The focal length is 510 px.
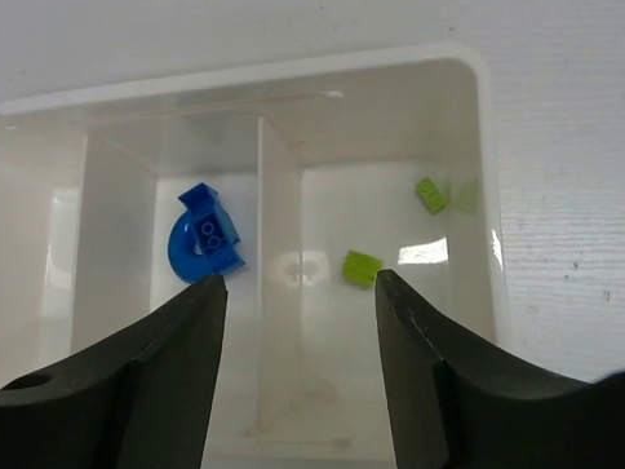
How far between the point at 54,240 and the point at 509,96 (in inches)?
10.72

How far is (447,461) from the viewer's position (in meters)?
0.07

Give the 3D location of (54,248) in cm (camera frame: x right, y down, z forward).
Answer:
(-15.5, 0.8, 30.8)

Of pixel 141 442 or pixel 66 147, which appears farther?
pixel 66 147

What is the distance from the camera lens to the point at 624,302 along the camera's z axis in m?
0.23

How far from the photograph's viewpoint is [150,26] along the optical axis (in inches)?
12.60

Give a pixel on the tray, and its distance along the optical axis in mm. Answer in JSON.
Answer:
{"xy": [486, 162], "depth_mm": 163}

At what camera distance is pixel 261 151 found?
0.21 m

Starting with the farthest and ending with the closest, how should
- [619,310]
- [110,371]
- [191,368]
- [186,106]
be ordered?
[619,310]
[186,106]
[191,368]
[110,371]

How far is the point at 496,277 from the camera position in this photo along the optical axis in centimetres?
15.7

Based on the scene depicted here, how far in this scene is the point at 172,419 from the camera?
0.10 m

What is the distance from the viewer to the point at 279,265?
228mm

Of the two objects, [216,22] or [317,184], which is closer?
[317,184]

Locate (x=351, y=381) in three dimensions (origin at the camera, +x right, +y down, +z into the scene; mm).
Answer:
(19, 72, 252)

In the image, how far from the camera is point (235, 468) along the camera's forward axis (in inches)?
10.35

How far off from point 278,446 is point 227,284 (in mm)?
111

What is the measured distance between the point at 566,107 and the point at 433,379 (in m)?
0.22

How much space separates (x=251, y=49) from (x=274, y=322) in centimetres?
16.9
